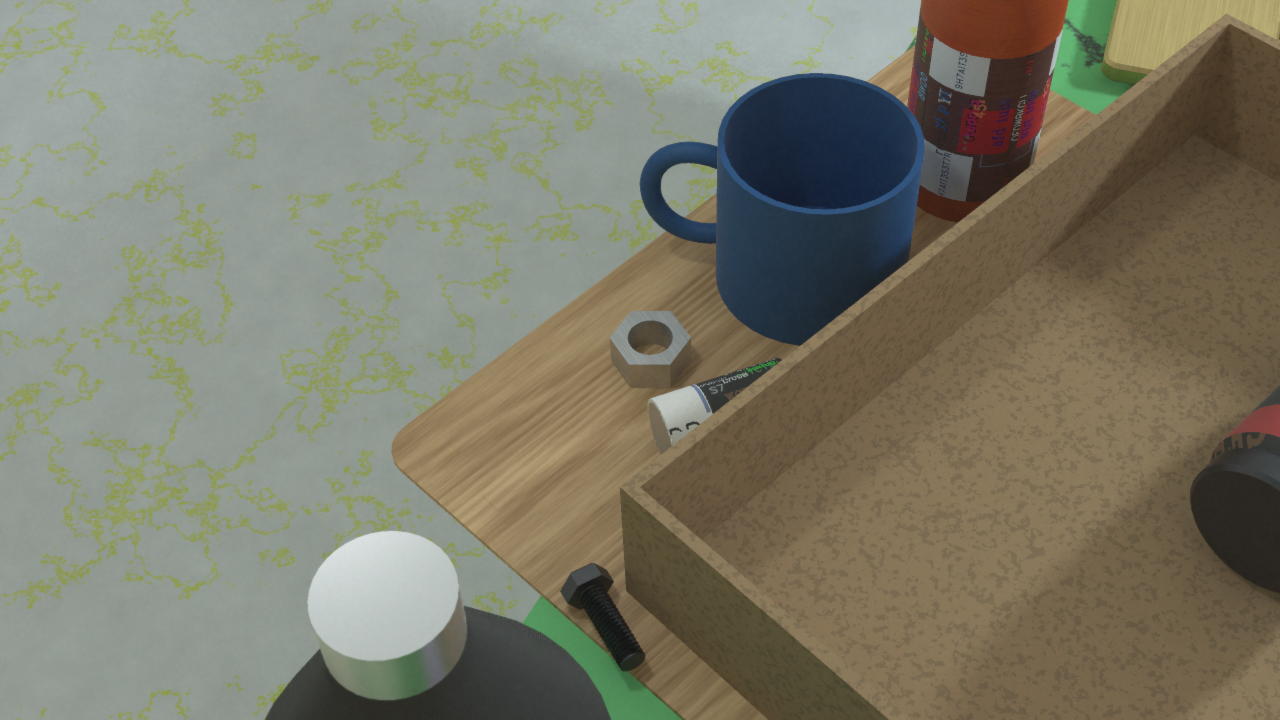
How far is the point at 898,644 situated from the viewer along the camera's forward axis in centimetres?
66.2

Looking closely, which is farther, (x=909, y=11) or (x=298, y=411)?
(x=909, y=11)

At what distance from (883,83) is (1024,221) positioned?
16.4cm

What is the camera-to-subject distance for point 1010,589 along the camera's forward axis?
0.68 m

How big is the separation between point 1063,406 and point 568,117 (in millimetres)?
1323

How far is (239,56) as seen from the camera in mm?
2082

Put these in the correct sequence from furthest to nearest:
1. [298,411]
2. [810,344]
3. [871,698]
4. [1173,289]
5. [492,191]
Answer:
[492,191] > [298,411] > [1173,289] > [810,344] > [871,698]

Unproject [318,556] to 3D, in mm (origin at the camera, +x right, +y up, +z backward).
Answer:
(-312, -191, -1599)

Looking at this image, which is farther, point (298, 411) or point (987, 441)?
point (298, 411)

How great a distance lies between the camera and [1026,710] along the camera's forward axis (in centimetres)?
64.2

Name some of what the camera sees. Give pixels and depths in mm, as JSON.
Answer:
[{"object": "nut", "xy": [646, 334], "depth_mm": 765}, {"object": "bolt", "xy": [603, 613], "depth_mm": 662}]

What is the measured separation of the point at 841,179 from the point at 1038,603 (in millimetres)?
236

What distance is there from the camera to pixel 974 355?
75.7cm

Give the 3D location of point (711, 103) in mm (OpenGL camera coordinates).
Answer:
(87, 312, -2002)

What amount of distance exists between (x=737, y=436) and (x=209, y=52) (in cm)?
159.7

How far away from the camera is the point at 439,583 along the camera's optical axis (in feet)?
1.08

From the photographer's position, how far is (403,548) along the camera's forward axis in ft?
1.10

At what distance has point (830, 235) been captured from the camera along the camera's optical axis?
710 millimetres
